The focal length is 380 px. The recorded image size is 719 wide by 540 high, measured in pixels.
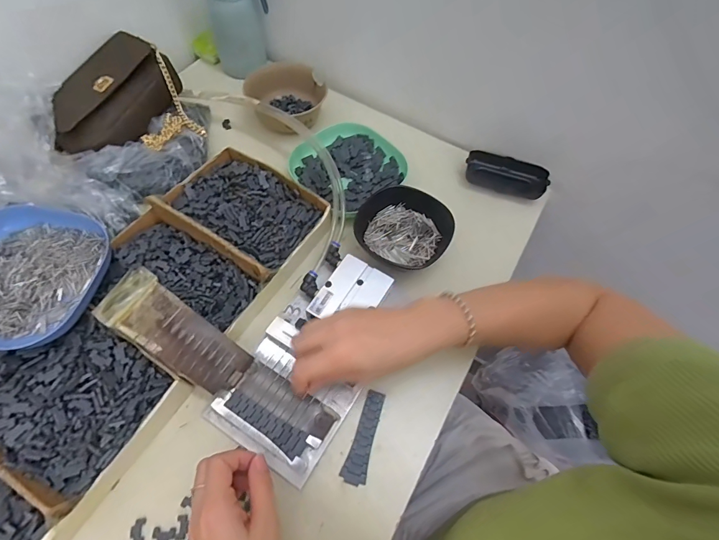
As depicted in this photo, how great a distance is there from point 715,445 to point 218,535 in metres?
0.31

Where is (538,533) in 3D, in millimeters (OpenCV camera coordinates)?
(129, 190, 273)

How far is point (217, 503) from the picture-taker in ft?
0.87

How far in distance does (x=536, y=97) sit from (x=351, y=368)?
1.173 feet

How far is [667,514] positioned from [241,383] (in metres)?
0.33

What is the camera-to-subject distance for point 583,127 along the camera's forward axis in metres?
0.36

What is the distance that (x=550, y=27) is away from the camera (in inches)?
14.02

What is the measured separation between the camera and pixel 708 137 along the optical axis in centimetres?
20.9

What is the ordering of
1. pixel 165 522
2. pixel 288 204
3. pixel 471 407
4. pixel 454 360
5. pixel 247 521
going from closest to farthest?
pixel 247 521 < pixel 165 522 < pixel 454 360 < pixel 288 204 < pixel 471 407

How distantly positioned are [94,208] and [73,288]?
0.09m

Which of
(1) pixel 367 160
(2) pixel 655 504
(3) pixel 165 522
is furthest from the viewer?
(1) pixel 367 160

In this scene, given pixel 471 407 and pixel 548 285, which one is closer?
pixel 548 285

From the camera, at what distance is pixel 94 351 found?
13.82 inches

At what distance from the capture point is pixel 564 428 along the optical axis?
2.366 ft

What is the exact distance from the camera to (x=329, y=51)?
0.66m

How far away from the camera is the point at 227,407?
35.8cm

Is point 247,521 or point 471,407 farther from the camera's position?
point 471,407

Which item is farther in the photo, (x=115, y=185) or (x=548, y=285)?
(x=115, y=185)

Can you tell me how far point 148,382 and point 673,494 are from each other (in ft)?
1.33

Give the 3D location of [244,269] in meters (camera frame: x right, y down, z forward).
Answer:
(-0.123, 0.000, 0.404)

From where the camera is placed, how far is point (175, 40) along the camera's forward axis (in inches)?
23.20

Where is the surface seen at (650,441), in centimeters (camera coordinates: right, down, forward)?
(19.2, 11.3, 25.0)

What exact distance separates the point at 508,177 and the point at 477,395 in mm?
356
